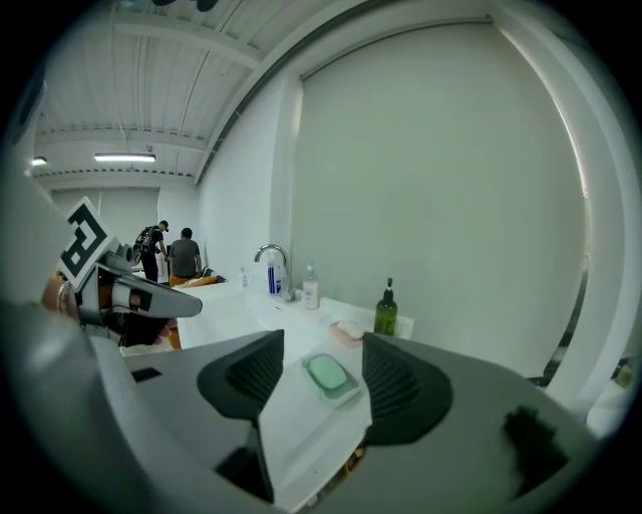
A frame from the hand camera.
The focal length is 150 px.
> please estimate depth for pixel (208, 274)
192.1cm
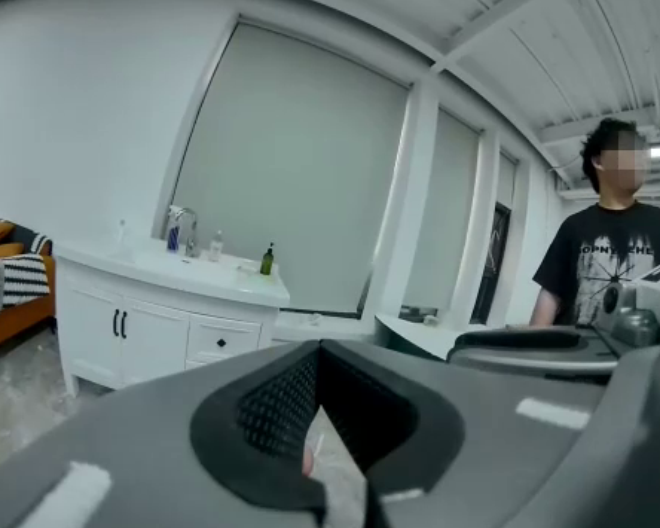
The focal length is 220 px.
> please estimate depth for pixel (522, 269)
236.6cm
